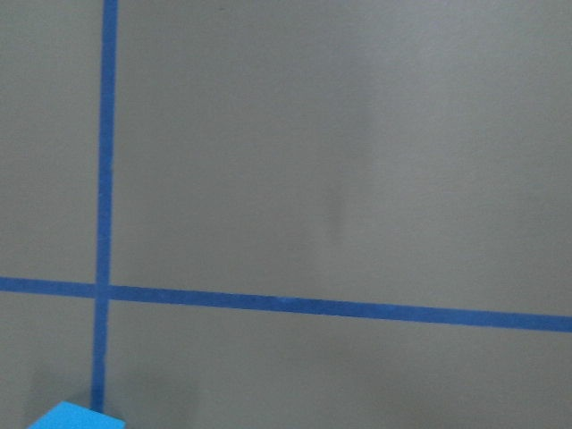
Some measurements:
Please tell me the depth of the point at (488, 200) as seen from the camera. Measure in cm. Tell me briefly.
Close to 25.7 centimeters.

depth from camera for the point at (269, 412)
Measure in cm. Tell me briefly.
Close to 27.7 centimeters.

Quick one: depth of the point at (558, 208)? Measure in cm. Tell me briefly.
Its depth is about 25.4 centimeters.

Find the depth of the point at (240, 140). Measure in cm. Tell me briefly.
That's 26.8 centimeters.

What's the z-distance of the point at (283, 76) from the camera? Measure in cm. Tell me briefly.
26.3 centimeters or so.

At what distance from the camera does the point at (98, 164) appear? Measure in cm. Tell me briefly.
About 27.7 centimeters from the camera.

